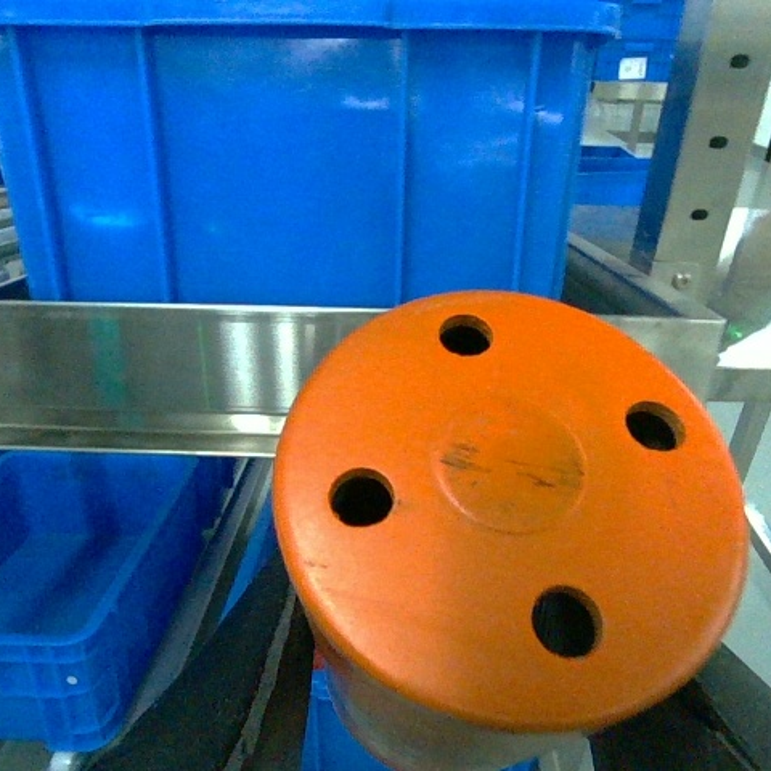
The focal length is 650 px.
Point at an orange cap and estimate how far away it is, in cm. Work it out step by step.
Pixel: (514, 537)
Edge pixels: (285, 433), (740, 591)
Span in pixels = √((740 - 285)² + (591 - 433)²) = 482 px
Physical span ≈ 4.7 cm
Depth = focal length × physical span / span in pixels = 650 × 4.7 / 482 = 6.3 cm
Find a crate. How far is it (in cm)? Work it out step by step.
Pixel: (360, 151)
Edge pixels: (2, 153), (575, 153)
Span in pixels = 575 - 2 = 573 px
Physical span ≈ 30.7 cm
Depth = focal length × physical span / span in pixels = 650 × 30.7 / 573 = 34.8 cm
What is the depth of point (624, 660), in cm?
6.1
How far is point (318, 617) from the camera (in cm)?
6.4
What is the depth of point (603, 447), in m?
0.06
